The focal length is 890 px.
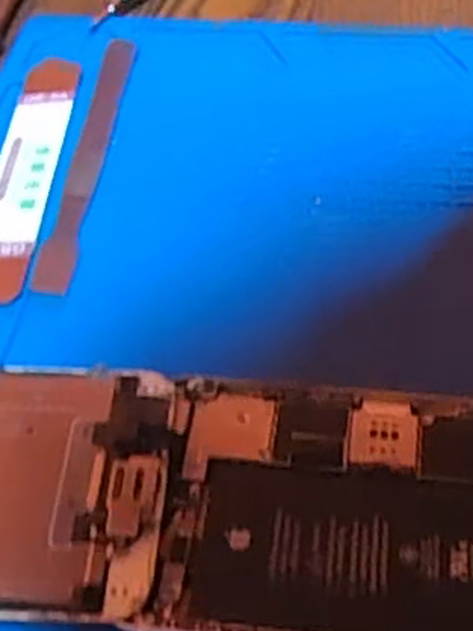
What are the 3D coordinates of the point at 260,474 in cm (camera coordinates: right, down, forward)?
(0.6, 3.8, 21.3)

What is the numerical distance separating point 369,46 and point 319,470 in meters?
0.183

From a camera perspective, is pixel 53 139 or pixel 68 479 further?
pixel 53 139

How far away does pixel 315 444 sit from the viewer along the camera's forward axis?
0.216 metres

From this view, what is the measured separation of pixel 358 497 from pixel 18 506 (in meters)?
0.078

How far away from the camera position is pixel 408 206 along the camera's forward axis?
0.274 meters

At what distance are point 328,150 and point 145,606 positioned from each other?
0.538 feet

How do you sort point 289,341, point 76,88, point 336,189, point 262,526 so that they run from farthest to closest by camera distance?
point 76,88
point 336,189
point 289,341
point 262,526

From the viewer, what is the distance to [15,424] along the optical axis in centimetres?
22.0

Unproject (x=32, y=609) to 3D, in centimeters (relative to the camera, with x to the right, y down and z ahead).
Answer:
(-4.3, 6.2, 19.1)

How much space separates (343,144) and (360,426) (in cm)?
11.5

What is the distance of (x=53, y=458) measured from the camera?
21.3 cm

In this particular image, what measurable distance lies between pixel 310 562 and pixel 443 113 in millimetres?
168

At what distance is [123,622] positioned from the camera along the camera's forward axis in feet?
0.621

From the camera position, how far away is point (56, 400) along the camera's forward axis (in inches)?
8.81

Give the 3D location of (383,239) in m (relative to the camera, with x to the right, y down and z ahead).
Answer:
(0.044, -0.023, 0.267)

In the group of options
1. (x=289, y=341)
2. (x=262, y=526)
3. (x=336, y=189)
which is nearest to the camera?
(x=262, y=526)

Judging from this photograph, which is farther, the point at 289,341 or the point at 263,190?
the point at 263,190

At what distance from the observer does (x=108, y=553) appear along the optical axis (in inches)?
7.75

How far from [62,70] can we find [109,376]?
147mm

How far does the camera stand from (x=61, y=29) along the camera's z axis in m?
0.345

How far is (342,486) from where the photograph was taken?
0.689 feet
